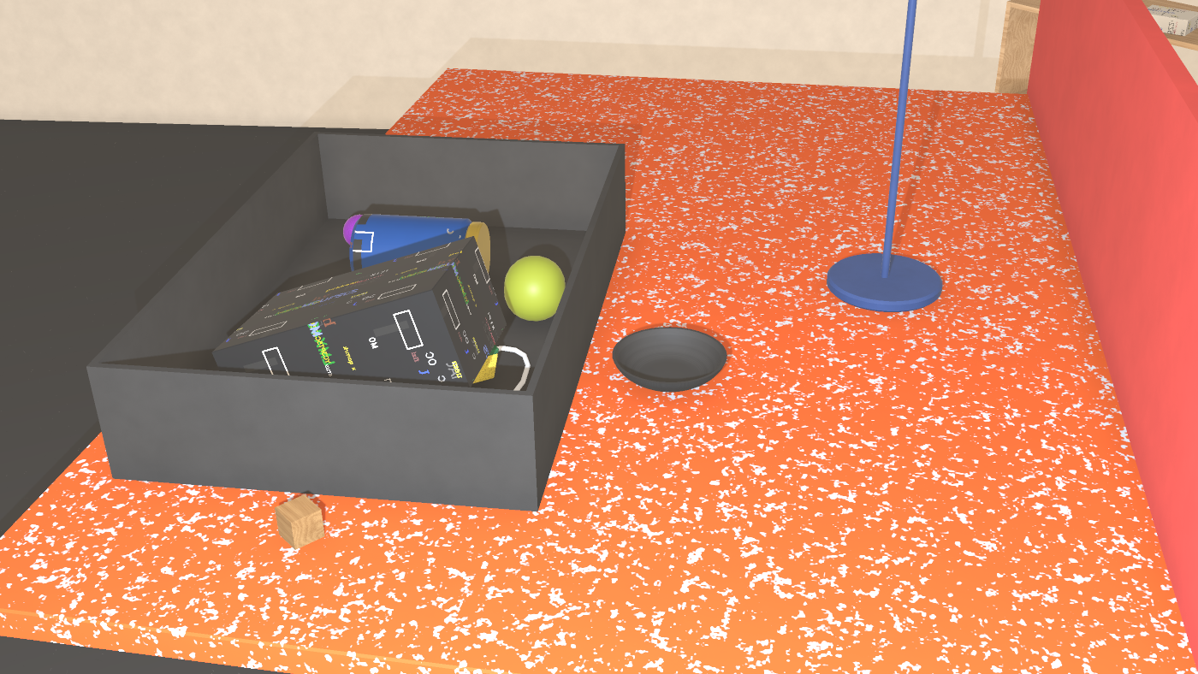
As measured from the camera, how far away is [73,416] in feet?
9.017

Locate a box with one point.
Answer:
[378, 323]

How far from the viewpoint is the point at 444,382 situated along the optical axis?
116.1cm

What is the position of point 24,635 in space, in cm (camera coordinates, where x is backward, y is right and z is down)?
(-106.1, -46.6, 24.2)

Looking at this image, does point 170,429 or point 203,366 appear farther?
point 203,366

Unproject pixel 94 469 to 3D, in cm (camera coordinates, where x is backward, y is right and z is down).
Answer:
(-122.5, -47.2, 12.4)

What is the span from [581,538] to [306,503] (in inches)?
9.36

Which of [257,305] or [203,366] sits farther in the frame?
[257,305]

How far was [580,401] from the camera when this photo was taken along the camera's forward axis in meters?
1.318

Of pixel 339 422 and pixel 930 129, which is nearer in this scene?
pixel 339 422

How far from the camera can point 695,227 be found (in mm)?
1685

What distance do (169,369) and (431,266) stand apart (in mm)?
250

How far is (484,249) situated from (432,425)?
0.429 m

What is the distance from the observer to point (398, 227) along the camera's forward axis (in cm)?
149.3

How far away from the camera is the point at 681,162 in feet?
6.184

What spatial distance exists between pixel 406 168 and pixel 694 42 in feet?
8.194

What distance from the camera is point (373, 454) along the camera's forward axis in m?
1.153

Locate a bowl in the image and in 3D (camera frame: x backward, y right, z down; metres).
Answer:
(669, 358), at (-1.383, 0.075, 0.023)

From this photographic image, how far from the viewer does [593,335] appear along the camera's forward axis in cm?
143.8
